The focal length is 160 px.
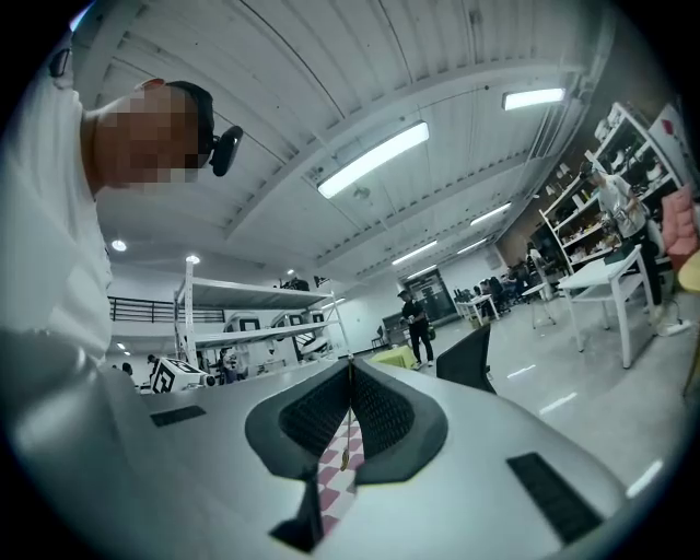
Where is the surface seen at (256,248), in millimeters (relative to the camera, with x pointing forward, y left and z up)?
(2370, 1478, 474)

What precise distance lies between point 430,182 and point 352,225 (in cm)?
153.8

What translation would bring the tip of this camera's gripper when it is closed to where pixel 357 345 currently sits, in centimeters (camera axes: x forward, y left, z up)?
(493.9, -20.3, -204.5)

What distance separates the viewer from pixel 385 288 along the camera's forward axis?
16.426 feet

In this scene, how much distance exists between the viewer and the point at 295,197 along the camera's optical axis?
194.1cm

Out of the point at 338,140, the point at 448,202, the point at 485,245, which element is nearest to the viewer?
the point at 338,140

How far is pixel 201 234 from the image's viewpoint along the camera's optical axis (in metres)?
1.65

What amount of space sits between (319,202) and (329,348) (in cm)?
198.6

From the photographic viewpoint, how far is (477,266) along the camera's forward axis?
184.86 inches

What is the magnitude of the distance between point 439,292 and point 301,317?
15.105 feet

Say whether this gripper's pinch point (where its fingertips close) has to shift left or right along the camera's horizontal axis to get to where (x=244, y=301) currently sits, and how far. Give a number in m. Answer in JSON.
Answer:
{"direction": "left", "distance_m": 1.185}

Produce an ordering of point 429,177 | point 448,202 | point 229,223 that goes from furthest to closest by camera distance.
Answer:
point 448,202, point 429,177, point 229,223

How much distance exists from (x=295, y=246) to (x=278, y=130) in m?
2.01

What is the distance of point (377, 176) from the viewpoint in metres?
2.02

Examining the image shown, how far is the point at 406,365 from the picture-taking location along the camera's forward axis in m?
2.23

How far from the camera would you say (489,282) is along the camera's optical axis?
4252 millimetres

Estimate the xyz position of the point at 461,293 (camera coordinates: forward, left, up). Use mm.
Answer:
(4651, -3462, -461)

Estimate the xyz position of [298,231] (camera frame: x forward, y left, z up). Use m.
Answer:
(2.572, 0.860, 0.777)

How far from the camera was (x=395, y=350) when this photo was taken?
272.1 centimetres

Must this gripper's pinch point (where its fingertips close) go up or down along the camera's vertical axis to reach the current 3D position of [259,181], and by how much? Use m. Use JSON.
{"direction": "up", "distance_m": 1.129}

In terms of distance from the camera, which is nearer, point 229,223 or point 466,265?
point 229,223

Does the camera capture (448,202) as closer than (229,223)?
No

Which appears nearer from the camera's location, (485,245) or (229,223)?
(229,223)

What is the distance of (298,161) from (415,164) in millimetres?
1590

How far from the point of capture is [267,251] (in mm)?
2555

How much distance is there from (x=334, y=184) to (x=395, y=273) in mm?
3879

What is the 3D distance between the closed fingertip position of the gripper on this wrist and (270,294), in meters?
1.86
